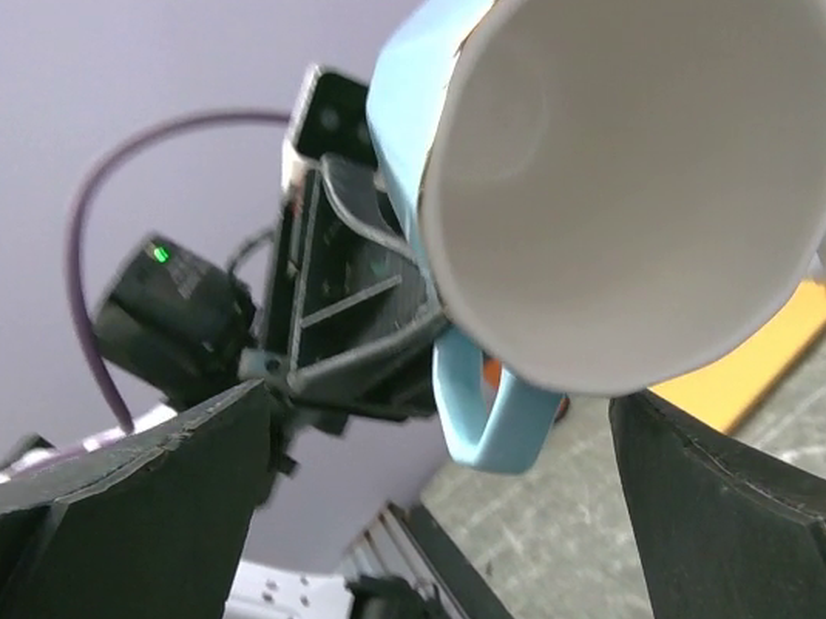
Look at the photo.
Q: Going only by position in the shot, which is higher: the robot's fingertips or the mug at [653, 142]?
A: In the shot, the mug at [653, 142] appears higher than the robot's fingertips.
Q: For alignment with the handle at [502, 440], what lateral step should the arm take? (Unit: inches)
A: 0.6 in right to line up with the handle at [502, 440].
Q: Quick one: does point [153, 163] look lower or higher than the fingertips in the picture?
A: Point [153, 163] is higher in the picture.
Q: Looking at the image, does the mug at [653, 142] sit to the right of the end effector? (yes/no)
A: Yes.
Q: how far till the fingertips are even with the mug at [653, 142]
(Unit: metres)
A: About 0.017 m, forward only.
